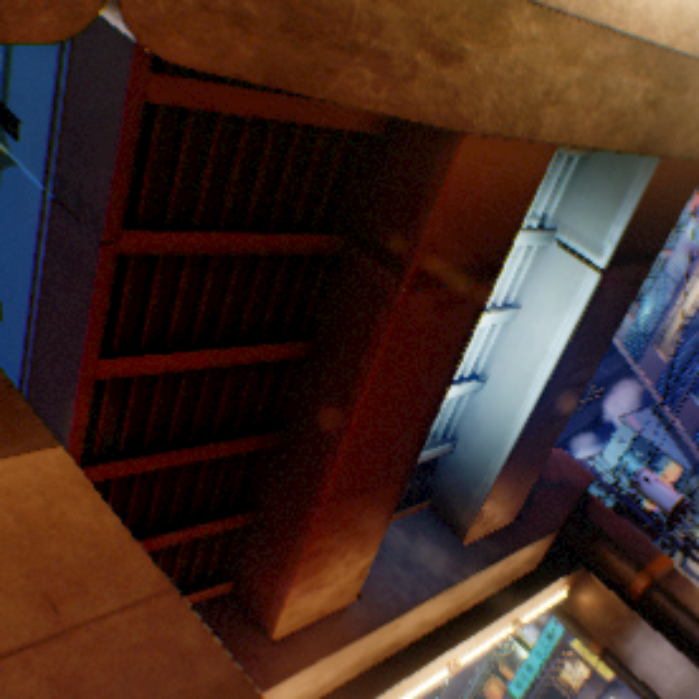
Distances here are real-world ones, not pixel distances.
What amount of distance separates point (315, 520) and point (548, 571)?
967 centimetres

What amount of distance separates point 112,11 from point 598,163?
9966 mm

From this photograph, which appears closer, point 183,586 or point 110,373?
point 110,373

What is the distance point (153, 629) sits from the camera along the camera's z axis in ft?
16.2

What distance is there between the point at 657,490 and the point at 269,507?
48.7ft

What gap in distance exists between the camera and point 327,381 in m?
12.4

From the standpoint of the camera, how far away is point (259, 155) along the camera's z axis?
1049 centimetres

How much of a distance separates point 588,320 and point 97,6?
11.3 m

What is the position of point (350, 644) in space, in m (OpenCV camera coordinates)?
(0.10, 5.50, 14.78)

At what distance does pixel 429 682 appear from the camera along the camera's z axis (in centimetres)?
1710

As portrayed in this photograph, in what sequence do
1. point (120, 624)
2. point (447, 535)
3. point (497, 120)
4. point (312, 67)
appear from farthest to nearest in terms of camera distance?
1. point (447, 535)
2. point (497, 120)
3. point (312, 67)
4. point (120, 624)

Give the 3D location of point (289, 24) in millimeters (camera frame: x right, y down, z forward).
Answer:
(-433, -2726, 7258)

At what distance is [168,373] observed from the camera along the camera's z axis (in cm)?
1175

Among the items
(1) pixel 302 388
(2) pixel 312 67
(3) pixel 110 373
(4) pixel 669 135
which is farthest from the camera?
(1) pixel 302 388

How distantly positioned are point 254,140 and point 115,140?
74.1 inches

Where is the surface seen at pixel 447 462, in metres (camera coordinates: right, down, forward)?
(2.31, 2.60, 18.12)

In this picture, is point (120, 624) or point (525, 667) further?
point (525, 667)

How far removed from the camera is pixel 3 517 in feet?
17.7

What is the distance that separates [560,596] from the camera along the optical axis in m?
21.4

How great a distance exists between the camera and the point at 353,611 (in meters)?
15.4

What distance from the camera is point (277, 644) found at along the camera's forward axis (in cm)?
1428

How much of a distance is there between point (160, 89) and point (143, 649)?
6048 millimetres

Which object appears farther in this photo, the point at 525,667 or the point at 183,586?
the point at 525,667
